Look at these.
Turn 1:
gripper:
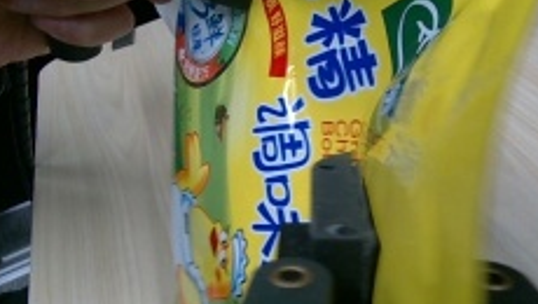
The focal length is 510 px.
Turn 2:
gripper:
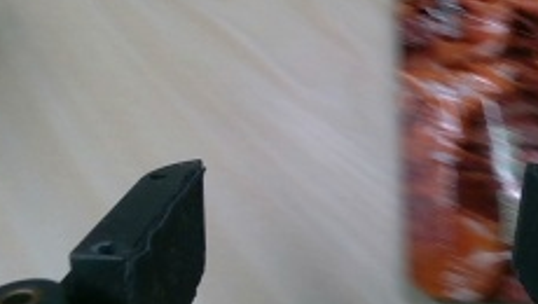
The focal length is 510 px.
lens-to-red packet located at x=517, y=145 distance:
17.4 cm.
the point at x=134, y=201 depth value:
8.3 cm.
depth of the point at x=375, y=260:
17.1 cm.
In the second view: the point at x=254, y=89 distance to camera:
22.0 cm.
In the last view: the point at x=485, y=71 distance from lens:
19.4 cm.
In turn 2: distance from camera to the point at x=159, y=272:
7.7 cm.
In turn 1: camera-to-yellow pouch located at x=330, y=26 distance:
11.1 cm.
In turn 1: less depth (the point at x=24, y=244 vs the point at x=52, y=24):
The point at x=52, y=24.
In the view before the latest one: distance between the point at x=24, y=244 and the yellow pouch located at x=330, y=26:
138.7 cm.
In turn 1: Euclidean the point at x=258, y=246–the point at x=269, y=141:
3.0 cm.
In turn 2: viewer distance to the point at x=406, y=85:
20.2 cm.
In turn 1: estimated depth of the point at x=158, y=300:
25.8 cm.
